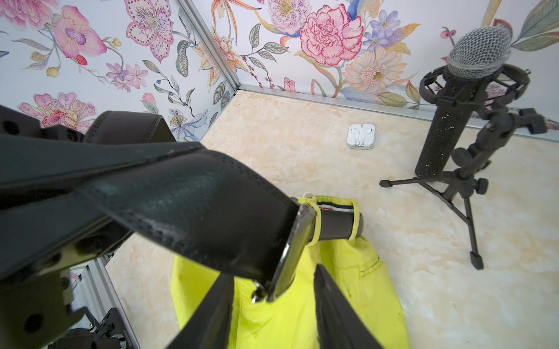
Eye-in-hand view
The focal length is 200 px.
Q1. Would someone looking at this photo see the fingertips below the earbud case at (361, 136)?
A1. yes

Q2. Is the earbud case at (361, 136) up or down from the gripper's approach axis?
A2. down

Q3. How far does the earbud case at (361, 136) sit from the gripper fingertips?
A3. 42.4 cm

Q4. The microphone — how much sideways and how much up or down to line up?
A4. right by 24.5 cm, up by 2.1 cm

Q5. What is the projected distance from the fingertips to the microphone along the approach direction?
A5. 20.5 cm

